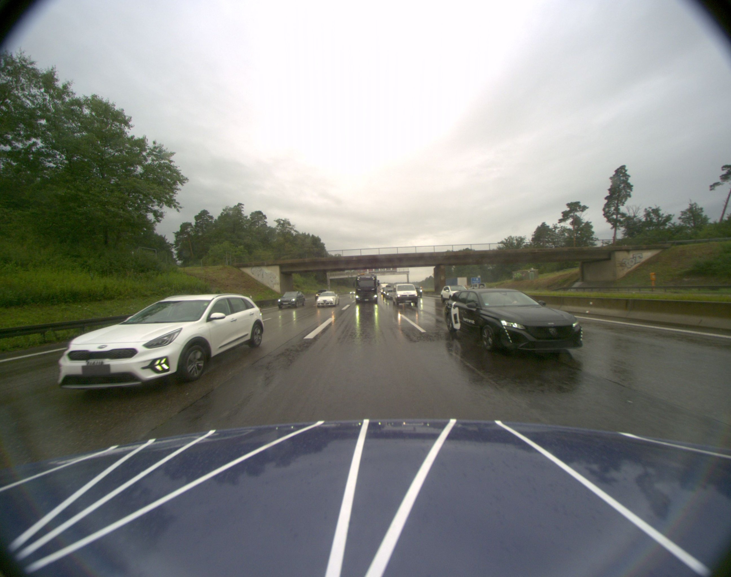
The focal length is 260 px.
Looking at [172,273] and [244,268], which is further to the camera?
[244,268]

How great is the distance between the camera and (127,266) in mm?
17557

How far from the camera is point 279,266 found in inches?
1483

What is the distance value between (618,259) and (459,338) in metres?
43.7

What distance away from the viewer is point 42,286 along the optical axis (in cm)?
1180

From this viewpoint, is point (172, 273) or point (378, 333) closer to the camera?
point (378, 333)

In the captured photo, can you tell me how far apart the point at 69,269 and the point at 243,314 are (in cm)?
1536

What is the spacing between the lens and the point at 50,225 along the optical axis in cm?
1763

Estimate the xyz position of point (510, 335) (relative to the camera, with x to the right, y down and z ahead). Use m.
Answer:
(3.06, 0.94, 5.47)

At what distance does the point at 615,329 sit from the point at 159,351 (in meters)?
15.1

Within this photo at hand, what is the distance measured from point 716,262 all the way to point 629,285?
24.4 feet

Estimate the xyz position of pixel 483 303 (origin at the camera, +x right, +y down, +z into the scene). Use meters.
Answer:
(3.99, 0.41, 8.79)

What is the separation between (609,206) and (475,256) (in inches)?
2538

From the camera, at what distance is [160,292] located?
1767 centimetres

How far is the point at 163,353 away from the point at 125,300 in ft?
50.4

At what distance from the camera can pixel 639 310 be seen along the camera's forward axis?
9.67 meters

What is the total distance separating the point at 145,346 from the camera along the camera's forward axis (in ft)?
13.7

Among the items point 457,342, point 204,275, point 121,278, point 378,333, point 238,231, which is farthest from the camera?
point 238,231

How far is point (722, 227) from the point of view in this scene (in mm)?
50090

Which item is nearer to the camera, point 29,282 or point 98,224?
point 29,282

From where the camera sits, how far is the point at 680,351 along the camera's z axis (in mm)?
8321

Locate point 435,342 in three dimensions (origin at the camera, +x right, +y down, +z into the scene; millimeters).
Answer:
(2025, 1511, 7588)

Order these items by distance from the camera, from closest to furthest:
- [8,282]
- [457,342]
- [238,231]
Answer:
[457,342]
[8,282]
[238,231]
